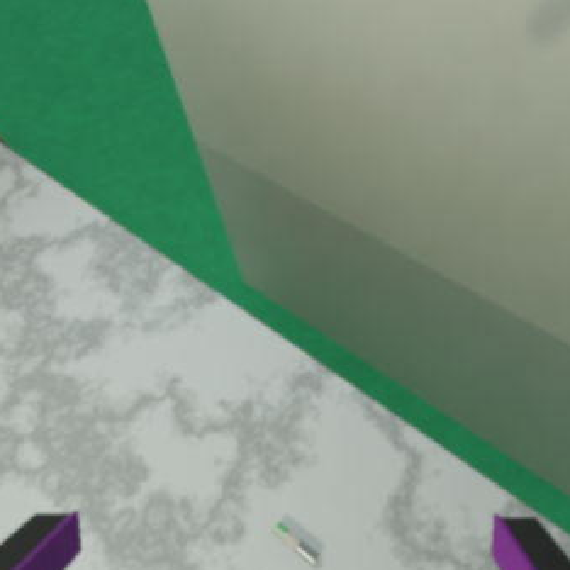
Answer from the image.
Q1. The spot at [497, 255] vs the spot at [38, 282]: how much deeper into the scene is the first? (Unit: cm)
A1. The difference in camera distance, the spot at [497, 255] minus the spot at [38, 282], is 10.7 cm.

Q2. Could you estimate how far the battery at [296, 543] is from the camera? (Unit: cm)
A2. The battery at [296, 543] has a depth from the camera of 34.5 cm.

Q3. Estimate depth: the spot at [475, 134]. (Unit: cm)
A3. The distance between the lens and the spot at [475, 134] is 54.4 cm.

